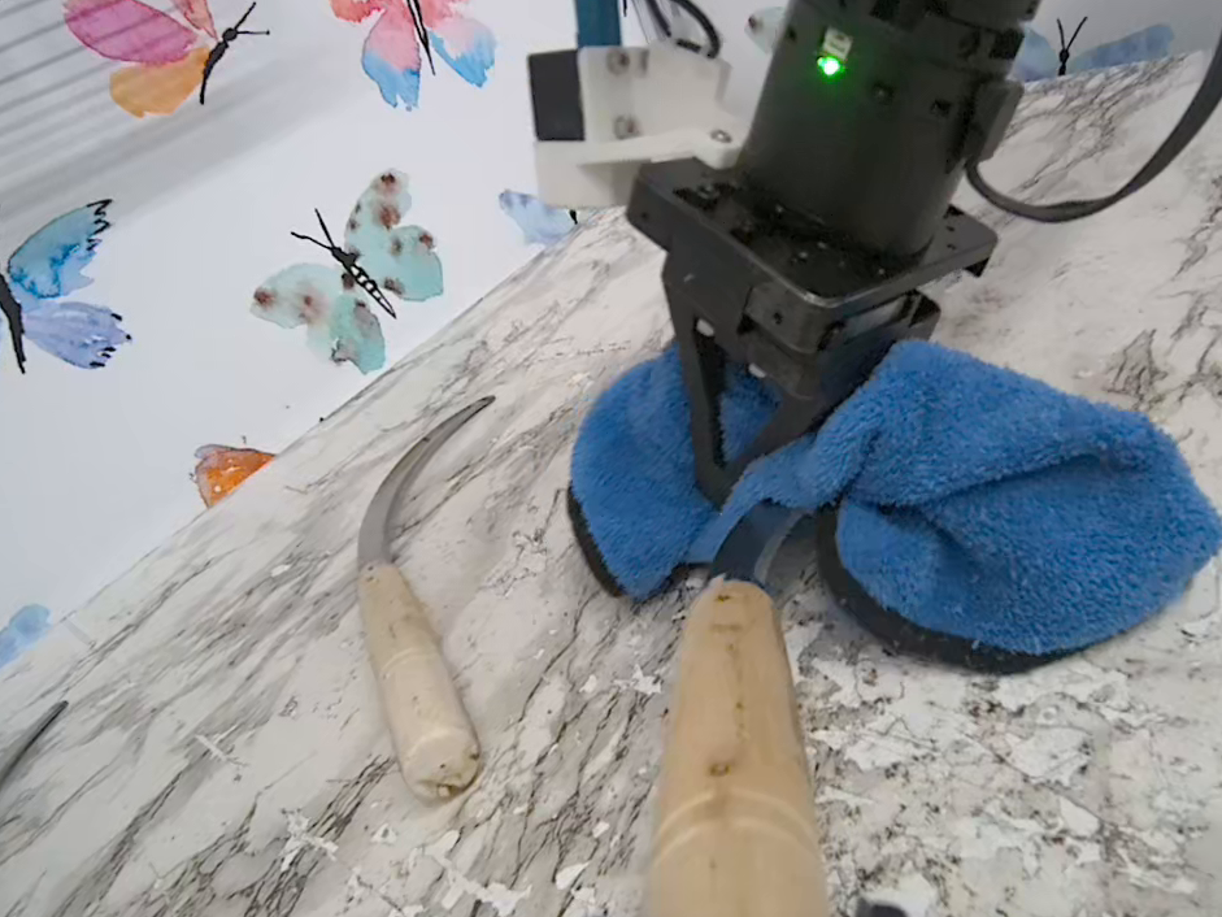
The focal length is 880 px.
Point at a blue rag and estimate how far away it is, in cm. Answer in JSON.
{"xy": [1017, 521], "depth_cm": 22.7}
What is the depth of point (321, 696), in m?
0.336
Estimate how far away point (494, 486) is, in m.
0.417
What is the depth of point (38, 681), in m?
0.440
